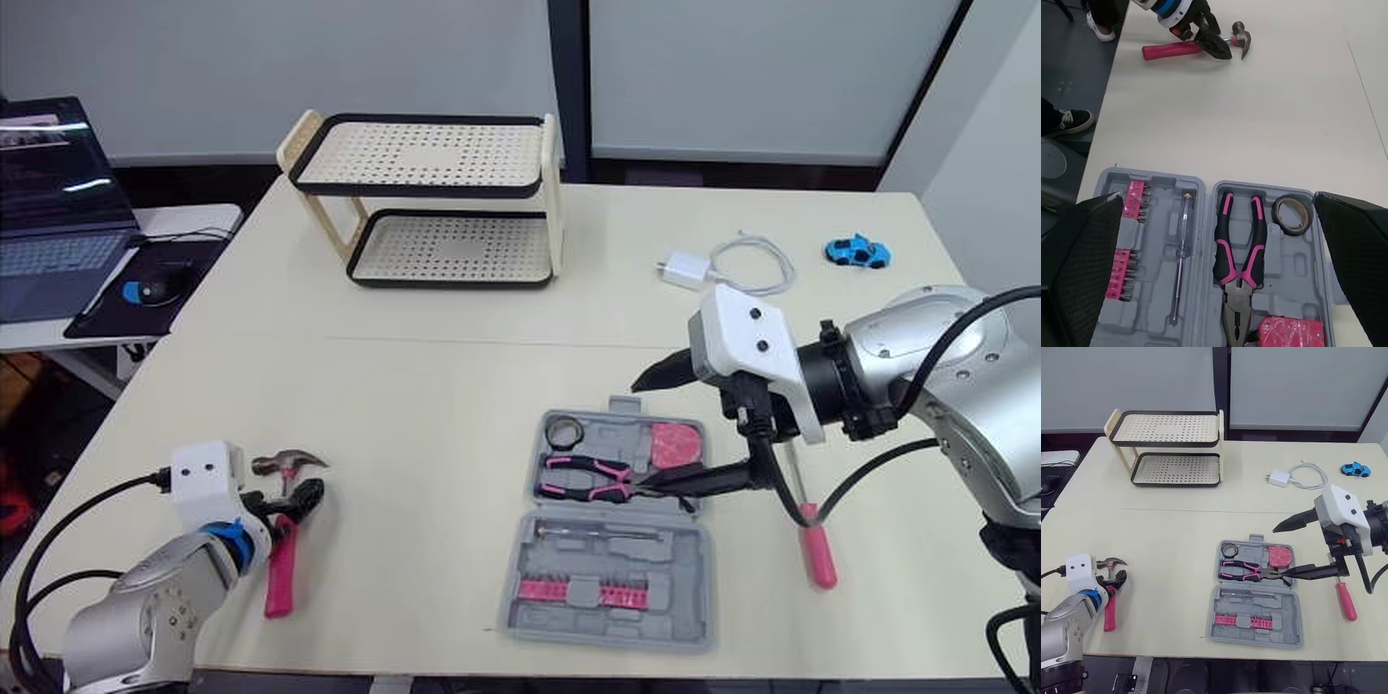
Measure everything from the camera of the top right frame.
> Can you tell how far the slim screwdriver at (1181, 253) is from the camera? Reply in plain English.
280 mm, roughly.
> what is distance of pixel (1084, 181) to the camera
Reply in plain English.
Estimated at 322 mm.
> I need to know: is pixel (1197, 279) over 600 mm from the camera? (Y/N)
N
